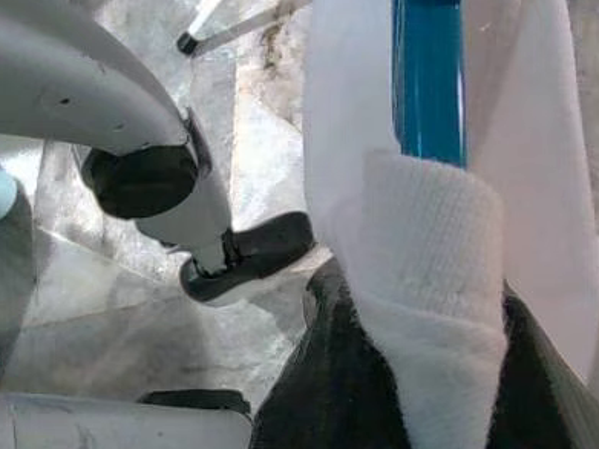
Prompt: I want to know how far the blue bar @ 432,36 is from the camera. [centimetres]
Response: 7.7 cm

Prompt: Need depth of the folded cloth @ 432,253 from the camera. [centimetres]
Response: 6.0 cm

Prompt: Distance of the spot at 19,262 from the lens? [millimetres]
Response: 921 mm

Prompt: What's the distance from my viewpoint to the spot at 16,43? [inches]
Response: 13.5 in

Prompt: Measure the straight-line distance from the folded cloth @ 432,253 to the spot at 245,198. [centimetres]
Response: 79.9 cm

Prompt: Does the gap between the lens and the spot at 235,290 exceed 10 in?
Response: Yes

